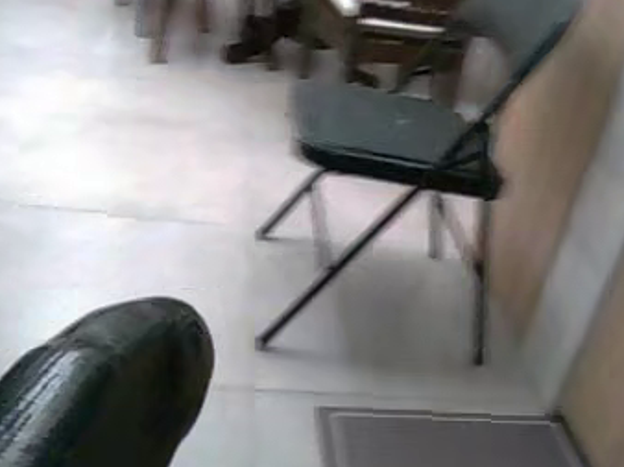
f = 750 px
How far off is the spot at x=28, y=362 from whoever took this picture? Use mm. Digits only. 79
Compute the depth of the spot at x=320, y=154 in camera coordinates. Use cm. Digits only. 125.9
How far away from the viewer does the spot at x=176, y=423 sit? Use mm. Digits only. 100
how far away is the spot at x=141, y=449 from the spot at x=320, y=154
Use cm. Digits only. 118.4
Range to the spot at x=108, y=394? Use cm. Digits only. 7.8
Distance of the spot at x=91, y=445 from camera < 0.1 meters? yes
